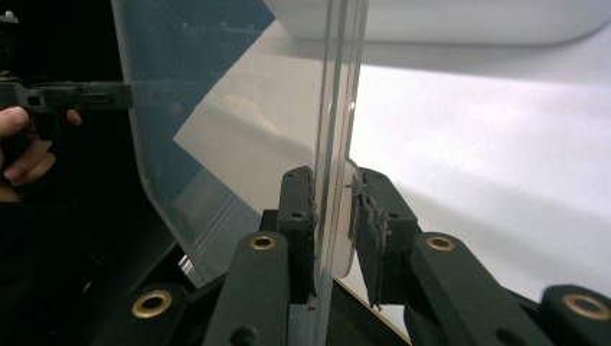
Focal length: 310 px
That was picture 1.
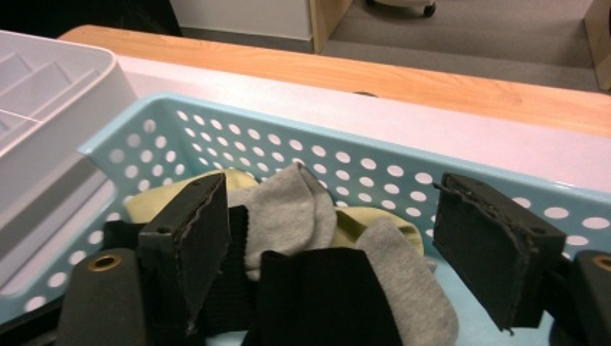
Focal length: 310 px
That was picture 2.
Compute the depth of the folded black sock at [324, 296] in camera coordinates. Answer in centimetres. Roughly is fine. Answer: ~14 centimetres
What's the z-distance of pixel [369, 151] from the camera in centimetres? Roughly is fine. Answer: ~17 centimetres
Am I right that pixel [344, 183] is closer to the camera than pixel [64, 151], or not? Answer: yes
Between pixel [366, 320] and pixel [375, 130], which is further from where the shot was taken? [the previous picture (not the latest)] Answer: pixel [375, 130]
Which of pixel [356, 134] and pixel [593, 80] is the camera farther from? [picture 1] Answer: pixel [356, 134]
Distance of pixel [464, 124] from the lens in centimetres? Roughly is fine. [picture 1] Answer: ~19 centimetres
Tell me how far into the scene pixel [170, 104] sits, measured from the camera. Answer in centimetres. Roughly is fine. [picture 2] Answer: ~22 centimetres
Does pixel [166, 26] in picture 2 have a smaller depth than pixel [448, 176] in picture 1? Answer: no
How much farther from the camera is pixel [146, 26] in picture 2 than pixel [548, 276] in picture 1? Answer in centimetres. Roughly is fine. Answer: 129 centimetres
